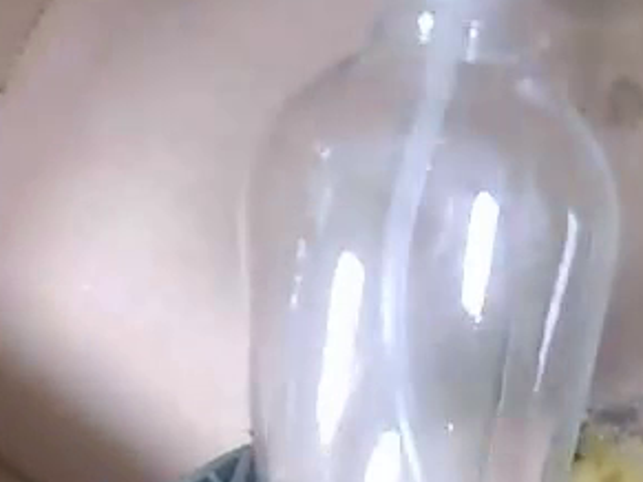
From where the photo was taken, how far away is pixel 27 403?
191 millimetres

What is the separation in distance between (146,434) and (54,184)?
47 millimetres

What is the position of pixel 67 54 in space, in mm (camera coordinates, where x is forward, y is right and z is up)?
(180, -43, 31)

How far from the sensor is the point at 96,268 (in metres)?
0.183

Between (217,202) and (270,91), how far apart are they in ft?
0.068

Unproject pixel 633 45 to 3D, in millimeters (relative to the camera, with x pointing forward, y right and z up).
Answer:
(152, 47, 30)

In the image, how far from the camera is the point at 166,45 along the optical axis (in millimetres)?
174

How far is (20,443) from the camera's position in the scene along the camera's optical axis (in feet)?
0.629

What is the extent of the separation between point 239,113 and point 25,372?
2.53 inches

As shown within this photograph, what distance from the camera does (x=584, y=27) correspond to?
0.155 meters

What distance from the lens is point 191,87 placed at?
17.4cm

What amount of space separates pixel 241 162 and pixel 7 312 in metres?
0.054

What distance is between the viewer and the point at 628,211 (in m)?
0.154

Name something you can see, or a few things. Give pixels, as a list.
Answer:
- clear plastic bottle (427,306)

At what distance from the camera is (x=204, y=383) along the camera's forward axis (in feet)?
0.586
